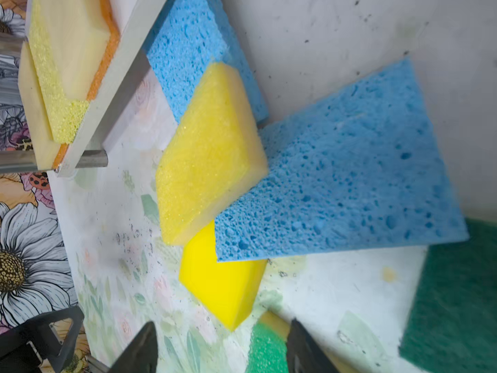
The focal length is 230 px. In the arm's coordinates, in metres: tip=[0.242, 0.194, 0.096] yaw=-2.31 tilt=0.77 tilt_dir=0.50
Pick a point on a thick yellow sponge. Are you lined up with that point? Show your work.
Thick yellow sponge: pixel (213, 164)
Going straight down, the gripper lands at: (311, 255)
Offset right in the image ≈ -0.039 m
Offset up in the image ≈ 0.058 m
Image right, in the arm's axes = (cos(yaw), sin(yaw)) = (cos(-2.31), sin(-2.31)) = (-0.674, -0.739)
Image up, in the arm's axes = (-sin(yaw), cos(yaw)) = (0.739, -0.674)
Move = offset right × image right + offset up × image up = -0.039 × (-0.674, -0.739) + 0.058 × (0.739, -0.674) = (0.069, -0.010) m
Target = tip + move = (0.242, 0.194) + (0.069, -0.010) = (0.311, 0.184) m
Length of the move = √(0.069² + (-0.010)²) = 0.070 m
Lined up (within 0.02 m)? 0.070 ≥ 0.02, so no
